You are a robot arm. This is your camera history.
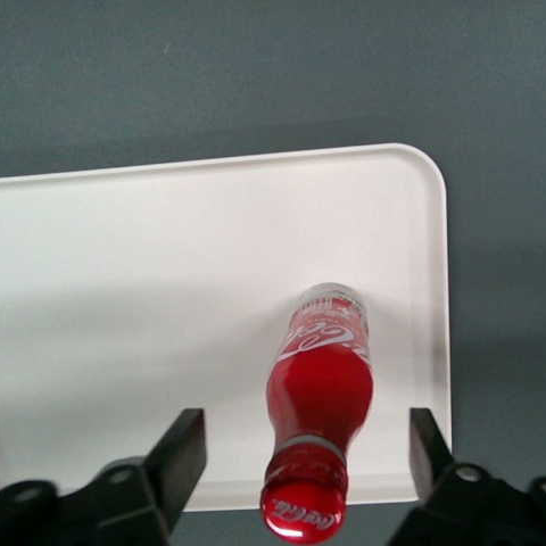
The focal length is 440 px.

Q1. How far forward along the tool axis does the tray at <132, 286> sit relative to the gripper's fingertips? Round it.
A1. 17 cm

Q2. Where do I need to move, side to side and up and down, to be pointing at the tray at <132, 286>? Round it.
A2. Left: 13 cm, up: 2 cm

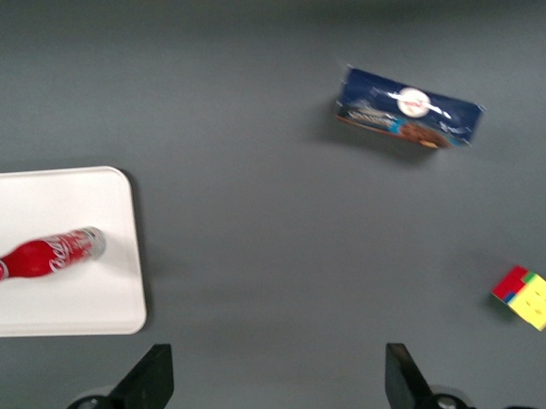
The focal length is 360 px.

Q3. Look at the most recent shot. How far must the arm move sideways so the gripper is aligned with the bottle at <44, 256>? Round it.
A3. Left: 31 cm

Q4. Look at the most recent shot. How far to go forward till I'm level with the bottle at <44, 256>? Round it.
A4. 30 cm

